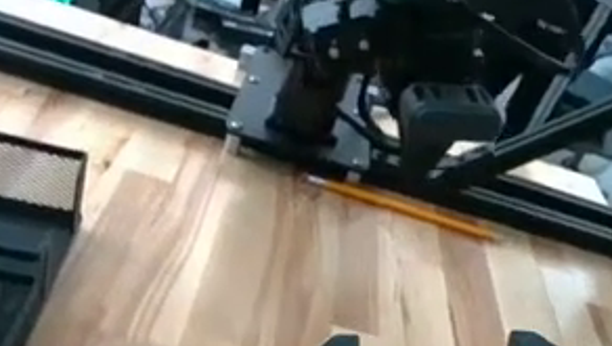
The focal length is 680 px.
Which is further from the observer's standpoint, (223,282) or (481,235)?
(481,235)

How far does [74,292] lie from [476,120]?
26.8 cm

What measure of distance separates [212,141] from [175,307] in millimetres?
218

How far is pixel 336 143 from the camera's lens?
0.619m

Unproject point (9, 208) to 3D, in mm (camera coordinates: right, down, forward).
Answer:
(-183, 24, 445)

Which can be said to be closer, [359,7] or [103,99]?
[359,7]

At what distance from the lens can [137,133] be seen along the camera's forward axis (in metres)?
0.582

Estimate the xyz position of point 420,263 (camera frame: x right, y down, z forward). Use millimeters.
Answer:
(92, 72, 534)

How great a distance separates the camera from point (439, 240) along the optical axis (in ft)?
1.882

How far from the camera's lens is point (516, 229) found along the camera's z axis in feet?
2.068

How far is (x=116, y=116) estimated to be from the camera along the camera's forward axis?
59.6cm

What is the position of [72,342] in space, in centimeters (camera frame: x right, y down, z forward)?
(-12.4, 9.1, 36.9)

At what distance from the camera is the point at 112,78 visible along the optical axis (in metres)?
0.623

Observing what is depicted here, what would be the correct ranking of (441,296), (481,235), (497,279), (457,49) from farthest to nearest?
(481,235) → (497,279) → (441,296) → (457,49)

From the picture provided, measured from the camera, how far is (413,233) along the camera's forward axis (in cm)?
57.2

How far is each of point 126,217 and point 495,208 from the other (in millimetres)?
334

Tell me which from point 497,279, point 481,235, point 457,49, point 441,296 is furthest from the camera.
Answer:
point 481,235

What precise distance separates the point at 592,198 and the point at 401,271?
0.319m

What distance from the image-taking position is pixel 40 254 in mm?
358

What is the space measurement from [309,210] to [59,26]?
1.055 feet

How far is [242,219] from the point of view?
517mm

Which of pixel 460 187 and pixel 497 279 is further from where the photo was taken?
pixel 460 187

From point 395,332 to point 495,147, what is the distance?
235 millimetres
